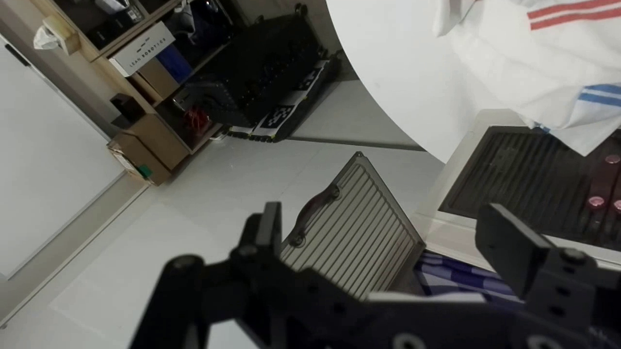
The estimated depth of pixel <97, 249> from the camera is 216 centimetres.
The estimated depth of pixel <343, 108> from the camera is 178 centimetres.
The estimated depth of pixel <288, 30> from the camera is 198 centimetres.
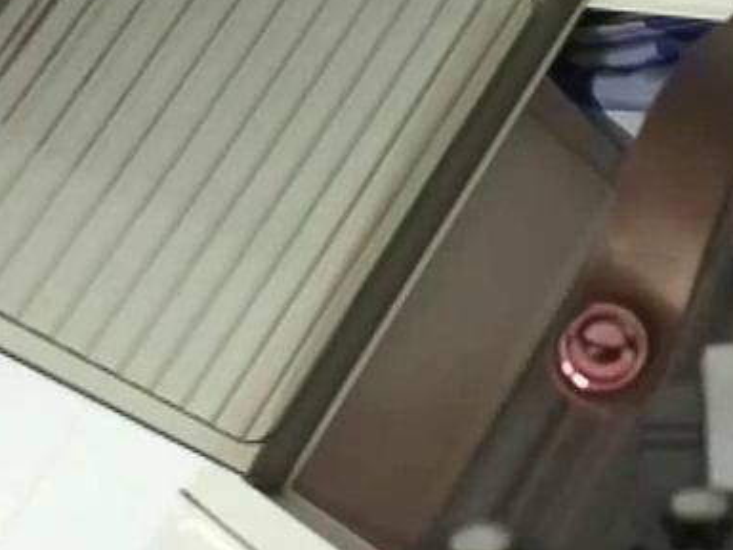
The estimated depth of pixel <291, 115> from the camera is 48 centimetres.
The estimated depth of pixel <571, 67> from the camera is 52 centimetres.
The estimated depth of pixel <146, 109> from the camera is 46 centimetres.
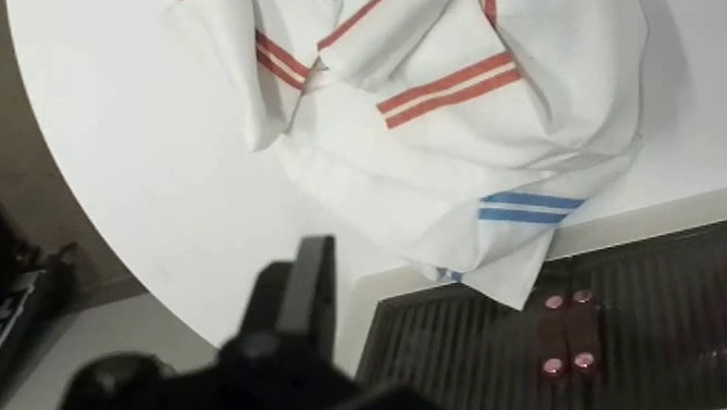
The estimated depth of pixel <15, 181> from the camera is 216 centimetres.
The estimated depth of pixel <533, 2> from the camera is 59 centimetres.
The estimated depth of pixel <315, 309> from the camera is 13 centimetres.
